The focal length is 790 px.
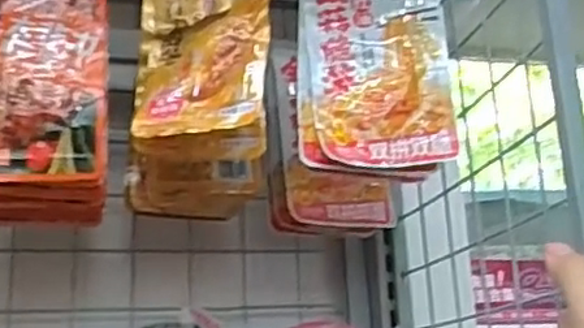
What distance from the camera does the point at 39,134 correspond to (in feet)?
1.733

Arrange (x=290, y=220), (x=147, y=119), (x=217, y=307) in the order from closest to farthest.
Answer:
(x=147, y=119)
(x=290, y=220)
(x=217, y=307)

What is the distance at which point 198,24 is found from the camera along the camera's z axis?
547 mm

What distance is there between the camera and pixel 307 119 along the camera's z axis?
54.5cm

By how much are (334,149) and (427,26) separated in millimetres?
118

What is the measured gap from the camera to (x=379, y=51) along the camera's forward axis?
1.831 feet

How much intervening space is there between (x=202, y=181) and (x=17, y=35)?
0.171 meters

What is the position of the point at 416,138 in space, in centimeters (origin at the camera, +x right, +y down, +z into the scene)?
(8.5, -1.7, 53.9)

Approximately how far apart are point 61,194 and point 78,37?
111mm

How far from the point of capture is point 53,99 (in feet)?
1.749

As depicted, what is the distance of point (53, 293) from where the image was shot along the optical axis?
2.265 ft

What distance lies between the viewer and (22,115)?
52.9cm

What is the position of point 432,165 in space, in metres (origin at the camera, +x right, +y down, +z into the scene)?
(0.097, 0.001, 0.542)

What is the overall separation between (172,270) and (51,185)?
0.694 feet

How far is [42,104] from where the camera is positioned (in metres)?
0.532

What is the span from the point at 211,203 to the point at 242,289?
0.132 meters

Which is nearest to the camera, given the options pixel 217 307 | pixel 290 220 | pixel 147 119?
pixel 147 119

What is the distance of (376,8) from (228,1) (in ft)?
0.351

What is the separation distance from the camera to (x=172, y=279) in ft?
2.365

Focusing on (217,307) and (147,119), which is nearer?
(147,119)

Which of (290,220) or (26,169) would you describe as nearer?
(26,169)

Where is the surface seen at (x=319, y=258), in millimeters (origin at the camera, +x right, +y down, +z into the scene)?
(26, 90, 754)

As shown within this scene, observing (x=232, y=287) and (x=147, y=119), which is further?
(x=232, y=287)
